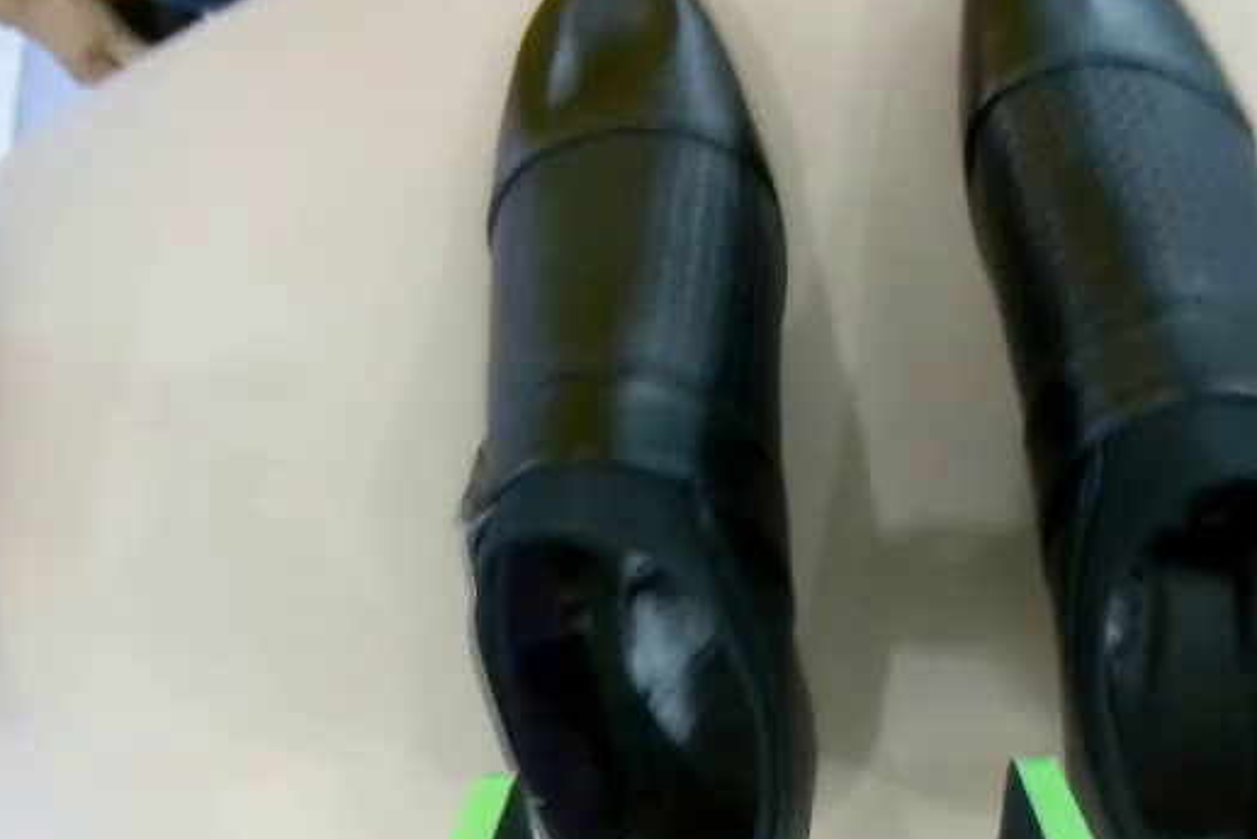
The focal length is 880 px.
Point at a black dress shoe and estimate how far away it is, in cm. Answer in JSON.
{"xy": [626, 499], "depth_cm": 17.4}
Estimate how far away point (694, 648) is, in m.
0.19
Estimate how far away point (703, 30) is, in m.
0.22
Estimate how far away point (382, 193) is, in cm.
26.9
